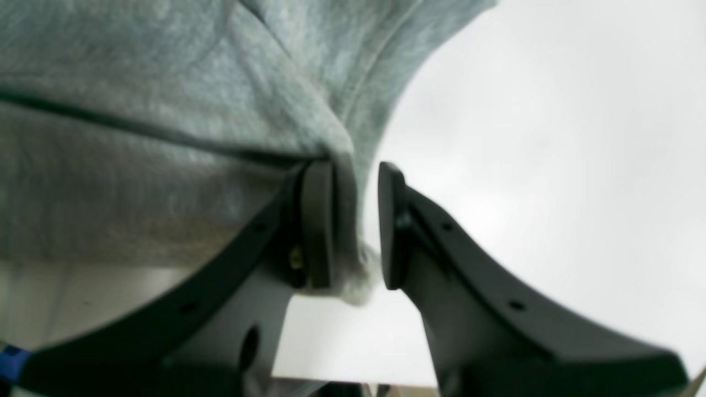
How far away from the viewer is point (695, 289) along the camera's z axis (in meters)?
0.22

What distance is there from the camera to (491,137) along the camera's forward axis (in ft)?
0.53

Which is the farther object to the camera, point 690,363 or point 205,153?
point 690,363

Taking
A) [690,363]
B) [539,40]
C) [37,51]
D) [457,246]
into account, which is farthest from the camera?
[690,363]

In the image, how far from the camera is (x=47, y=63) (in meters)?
0.10

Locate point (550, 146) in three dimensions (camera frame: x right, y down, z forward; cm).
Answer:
(11.1, -3.0, 17.0)

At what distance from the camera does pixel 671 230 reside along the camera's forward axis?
0.20 m

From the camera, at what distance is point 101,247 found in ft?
0.39

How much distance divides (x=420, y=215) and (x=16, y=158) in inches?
5.64

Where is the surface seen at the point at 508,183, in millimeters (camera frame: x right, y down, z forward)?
(87, -9, 170)

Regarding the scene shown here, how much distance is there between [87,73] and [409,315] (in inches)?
7.22

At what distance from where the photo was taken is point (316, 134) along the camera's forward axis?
114 mm

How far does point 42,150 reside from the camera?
107mm

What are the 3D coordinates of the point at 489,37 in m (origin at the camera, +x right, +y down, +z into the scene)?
(0.067, -0.080, 0.149)

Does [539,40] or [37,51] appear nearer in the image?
[37,51]

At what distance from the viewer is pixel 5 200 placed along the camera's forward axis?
0.359ft

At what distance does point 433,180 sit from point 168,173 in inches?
4.80

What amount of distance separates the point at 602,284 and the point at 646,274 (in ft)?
0.12

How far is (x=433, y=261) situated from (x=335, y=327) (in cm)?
11.4

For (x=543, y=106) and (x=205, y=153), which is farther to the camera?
(x=543, y=106)

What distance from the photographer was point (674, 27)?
0.17m

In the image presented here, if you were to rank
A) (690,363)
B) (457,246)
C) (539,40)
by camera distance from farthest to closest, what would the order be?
(690,363)
(539,40)
(457,246)

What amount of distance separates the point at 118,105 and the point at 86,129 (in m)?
0.01
